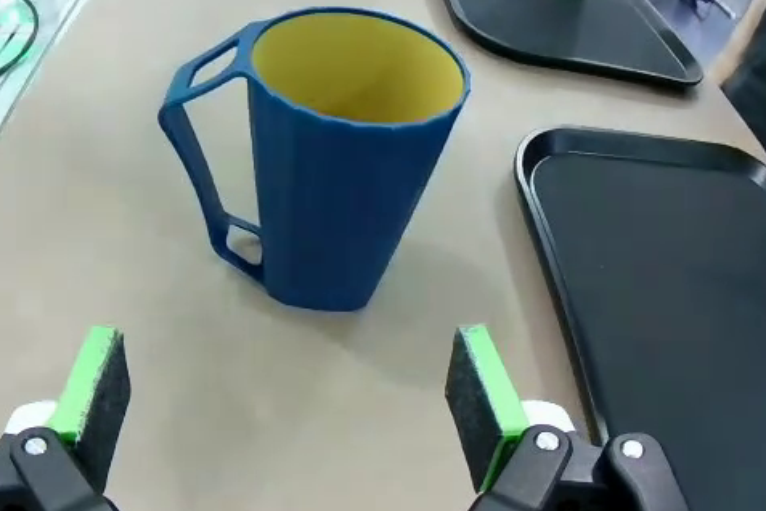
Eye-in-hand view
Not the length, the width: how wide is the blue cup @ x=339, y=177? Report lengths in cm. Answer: To fit around the blue cup @ x=339, y=177, the fingers should spread 10.0 centimeters.
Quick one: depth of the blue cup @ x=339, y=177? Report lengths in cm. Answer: From where the picture was taken, the blue cup @ x=339, y=177 is about 18.7 centimeters away.
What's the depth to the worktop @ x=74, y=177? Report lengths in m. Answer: The distance from the camera to the worktop @ x=74, y=177 is 0.305 meters.
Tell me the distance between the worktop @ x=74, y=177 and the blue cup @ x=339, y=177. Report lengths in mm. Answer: Measured point to point, the worktop @ x=74, y=177 and the blue cup @ x=339, y=177 are 181 millimeters apart.
